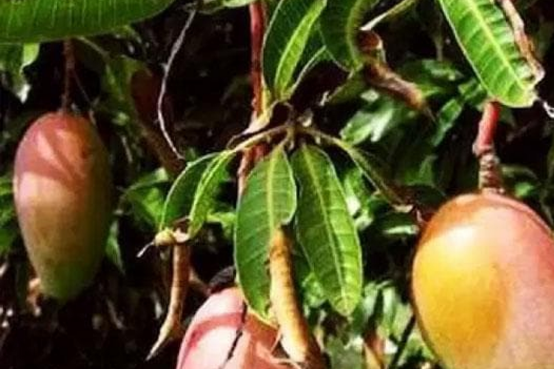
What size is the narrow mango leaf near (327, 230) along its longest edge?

That's around 0.08 meters.

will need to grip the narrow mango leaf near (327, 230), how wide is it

That'd be about 0.03 meters.

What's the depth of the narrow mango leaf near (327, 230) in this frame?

Estimated at 1.28 meters.

